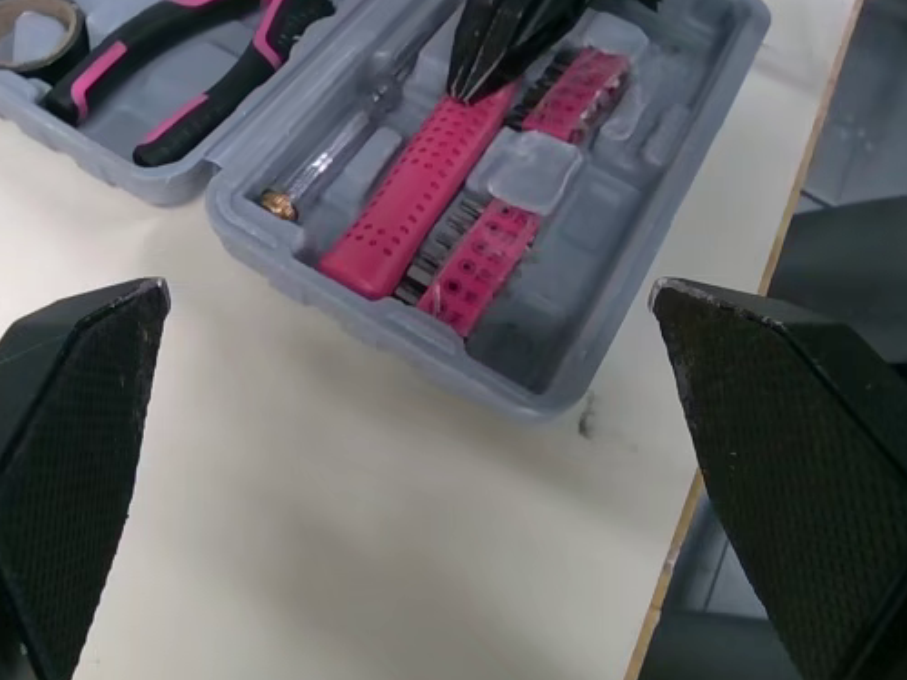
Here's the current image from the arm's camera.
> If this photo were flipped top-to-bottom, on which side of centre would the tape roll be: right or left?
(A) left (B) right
A
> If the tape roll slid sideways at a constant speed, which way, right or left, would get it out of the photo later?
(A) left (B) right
B
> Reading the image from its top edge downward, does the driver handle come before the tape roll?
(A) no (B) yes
A
